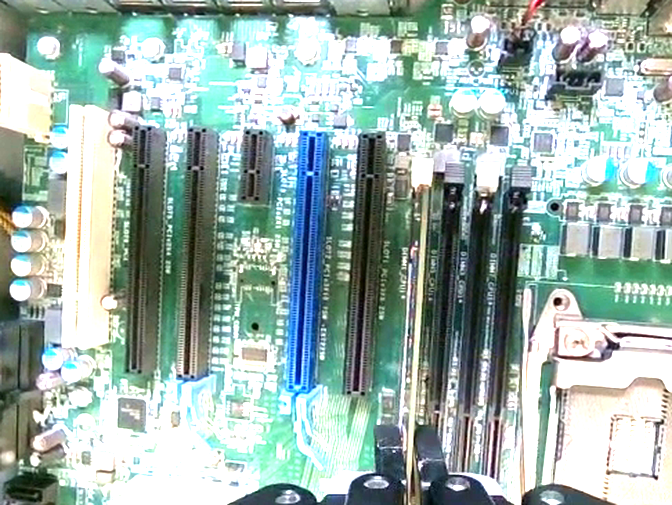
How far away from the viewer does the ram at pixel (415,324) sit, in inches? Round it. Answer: 7
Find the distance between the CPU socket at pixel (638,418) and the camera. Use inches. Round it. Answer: 7
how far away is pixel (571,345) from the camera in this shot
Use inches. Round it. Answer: 7
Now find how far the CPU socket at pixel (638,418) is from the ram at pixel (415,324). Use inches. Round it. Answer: 3
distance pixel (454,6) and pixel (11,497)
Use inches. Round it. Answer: 10
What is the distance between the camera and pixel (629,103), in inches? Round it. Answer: 7
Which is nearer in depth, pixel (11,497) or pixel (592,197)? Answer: pixel (592,197)
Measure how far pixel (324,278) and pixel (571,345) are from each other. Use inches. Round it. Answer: 3
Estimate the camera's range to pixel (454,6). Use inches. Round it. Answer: 7
